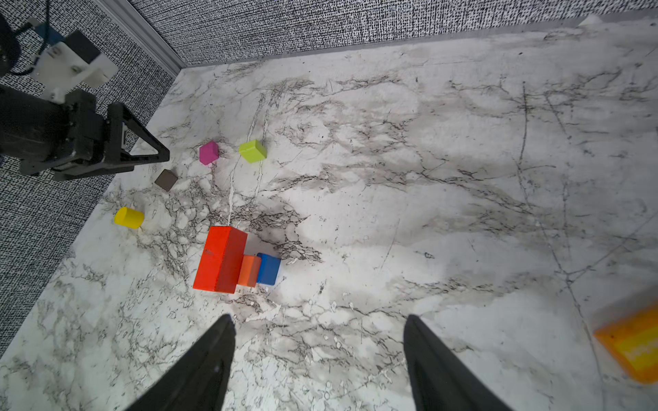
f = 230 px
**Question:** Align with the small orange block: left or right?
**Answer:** left

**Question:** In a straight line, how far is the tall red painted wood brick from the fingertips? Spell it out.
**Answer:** sixteen centimetres

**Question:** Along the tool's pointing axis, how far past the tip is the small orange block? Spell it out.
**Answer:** twelve centimetres

